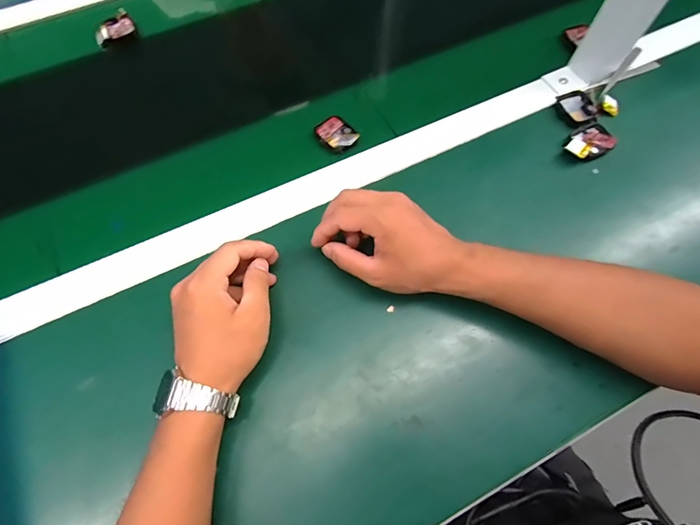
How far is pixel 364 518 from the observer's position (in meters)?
0.308

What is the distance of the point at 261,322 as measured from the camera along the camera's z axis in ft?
0.997

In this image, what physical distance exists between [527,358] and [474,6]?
65.1 cm

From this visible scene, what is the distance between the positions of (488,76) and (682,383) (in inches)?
19.64

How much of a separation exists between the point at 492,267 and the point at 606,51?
33.9 cm

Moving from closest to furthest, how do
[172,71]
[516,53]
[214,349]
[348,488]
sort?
[214,349]
[348,488]
[516,53]
[172,71]

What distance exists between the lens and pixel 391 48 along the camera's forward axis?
0.845 m

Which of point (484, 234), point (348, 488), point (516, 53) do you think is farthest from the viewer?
point (516, 53)

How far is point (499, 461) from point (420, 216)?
20.9 cm

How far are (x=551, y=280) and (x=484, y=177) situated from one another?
0.155m

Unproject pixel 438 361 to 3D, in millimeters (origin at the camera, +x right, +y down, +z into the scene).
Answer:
(78, 88, 347)

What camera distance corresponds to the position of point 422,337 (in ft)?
1.169

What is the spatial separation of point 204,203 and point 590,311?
0.525 metres

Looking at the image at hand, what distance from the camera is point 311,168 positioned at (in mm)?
600

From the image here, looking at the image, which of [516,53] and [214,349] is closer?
[214,349]

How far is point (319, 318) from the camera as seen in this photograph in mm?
364

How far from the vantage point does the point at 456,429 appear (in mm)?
328

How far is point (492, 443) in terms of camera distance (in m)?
0.322

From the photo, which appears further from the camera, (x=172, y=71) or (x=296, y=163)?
(x=172, y=71)

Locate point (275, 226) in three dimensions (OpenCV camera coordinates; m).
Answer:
(-0.075, -0.037, 0.396)

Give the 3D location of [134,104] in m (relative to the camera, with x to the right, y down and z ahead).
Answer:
(-0.619, -0.452, 1.128)

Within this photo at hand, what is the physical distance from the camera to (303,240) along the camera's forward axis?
393mm

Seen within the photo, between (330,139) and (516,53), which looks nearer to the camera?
(330,139)
